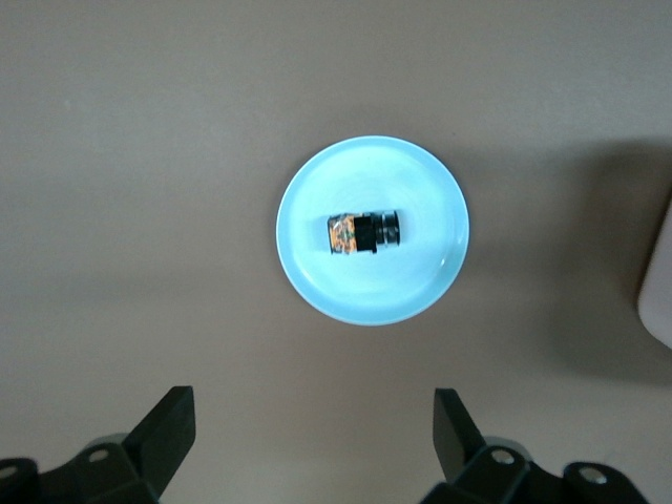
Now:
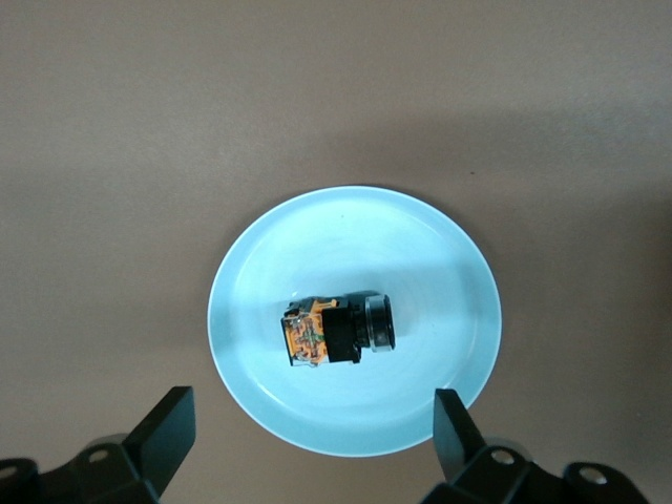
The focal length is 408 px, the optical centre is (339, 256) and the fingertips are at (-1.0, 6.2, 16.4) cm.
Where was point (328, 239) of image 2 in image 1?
[357, 174]
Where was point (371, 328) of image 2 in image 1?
[385, 230]
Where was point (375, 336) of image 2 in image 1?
[388, 235]
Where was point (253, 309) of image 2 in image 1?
[305, 220]
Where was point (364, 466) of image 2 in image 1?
[374, 336]
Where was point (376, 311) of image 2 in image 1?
[389, 219]
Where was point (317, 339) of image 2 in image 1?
[350, 236]
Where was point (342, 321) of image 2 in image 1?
[366, 224]
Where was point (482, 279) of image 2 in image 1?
[458, 203]
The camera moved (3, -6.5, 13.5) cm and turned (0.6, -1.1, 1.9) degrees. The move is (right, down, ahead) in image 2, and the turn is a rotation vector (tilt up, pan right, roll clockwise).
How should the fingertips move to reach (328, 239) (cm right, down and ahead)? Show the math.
In image 1: (357, 174)
Lens distortion: small
With the camera's turn undone = (357, 174) rotated by (-0.6, 1.1, -1.9) degrees = (362, 178)
Shift in y = 178 - 239 = -61 px
Pixels from centre = 178 - 256 = -78 px
Depth = (focal length * move down - pixels from centre * move ahead) / shift = (408 * (-6.5) - (-78) * 13.5) / (-61) = (-2652 - (-1053)) / (-61) = -1599 / (-61) = 26.2 cm
Right of the camera = (x - centre x) * depth / focal length = (328 - 339) * 26.2 / 408 = -0.7 cm
Down from the camera = (y - centre y) * depth / focal length = (239 - 256) * 26.2 / 408 = -1.1 cm
Offset = (right, down, depth) - fingertips = (-0.7, -1.1, 26.2) - (-1.0, 6.2, 16.4) = (0.3, -7.3, 9.8) cm
Between the fingers? no
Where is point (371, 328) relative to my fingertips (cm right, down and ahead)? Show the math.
In image 1: (385, 230)
Lens distortion: small
With the camera's turn undone = (385, 230) rotated by (-0.6, 1.1, -1.9) degrees = (392, 233)
Shift in y = 233 - 328 = -95 px
Pixels from centre = 233 - 256 = -23 px
Depth = (focal length * move down - pixels from centre * move ahead) / shift = (408 * (-6.5) - (-23) * 13.5) / (-95) = (-2652 - (-310.5)) / (-95) = -2341.5 / (-95) = 24.6 cm
Right of the camera = (x - centre x) * depth / focal length = (371 - 339) * 24.6 / 408 = 1.9 cm
Down from the camera = (y - centre y) * depth / focal length = (328 - 256) * 24.6 / 408 = 4.3 cm
Offset = (right, down, depth) - fingertips = (1.9, 4.3, 24.6) - (-1.0, 6.2, 16.4) = (2.9, -1.9, 8.2) cm
Between the fingers? no
